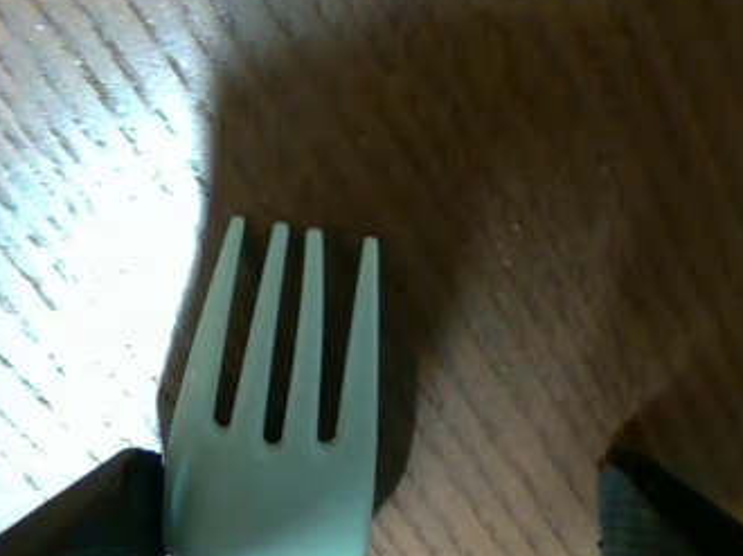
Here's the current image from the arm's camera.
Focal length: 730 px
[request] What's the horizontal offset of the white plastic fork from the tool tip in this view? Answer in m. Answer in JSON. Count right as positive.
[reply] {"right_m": -0.01}
